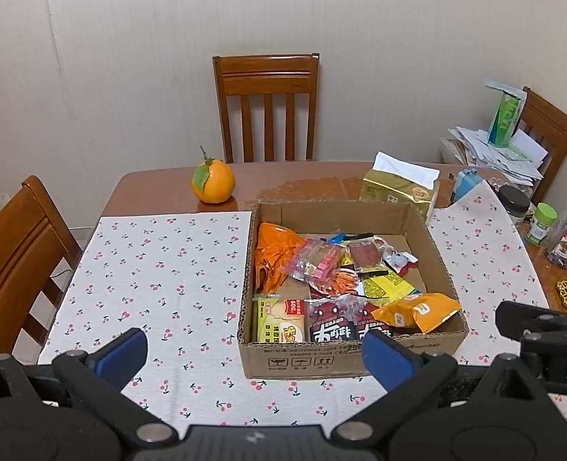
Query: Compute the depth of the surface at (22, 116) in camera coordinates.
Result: Approximately 45.6 in
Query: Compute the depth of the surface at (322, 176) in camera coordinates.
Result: Approximately 27.5 in
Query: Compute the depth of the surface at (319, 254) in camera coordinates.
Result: Approximately 18.0 in
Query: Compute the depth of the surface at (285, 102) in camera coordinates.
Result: Approximately 48.7 in
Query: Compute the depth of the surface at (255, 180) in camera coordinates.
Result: Approximately 26.9 in
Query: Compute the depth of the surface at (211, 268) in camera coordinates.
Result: Approximately 19.4 in
